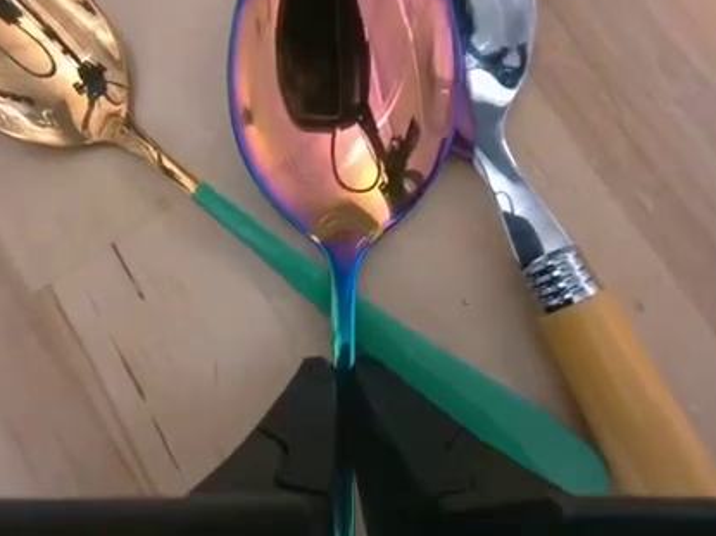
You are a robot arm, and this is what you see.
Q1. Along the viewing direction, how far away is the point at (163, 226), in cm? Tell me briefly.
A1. 9.6 cm, roughly.

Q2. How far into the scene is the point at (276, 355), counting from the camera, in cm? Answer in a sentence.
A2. The camera is 9.5 cm from the point at (276, 355).

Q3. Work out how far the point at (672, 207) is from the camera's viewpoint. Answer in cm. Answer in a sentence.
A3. The depth is 10.1 cm.

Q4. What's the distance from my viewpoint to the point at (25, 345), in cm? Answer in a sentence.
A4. It's 9.4 cm away.

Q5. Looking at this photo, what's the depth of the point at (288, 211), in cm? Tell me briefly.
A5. 9.1 cm or so.

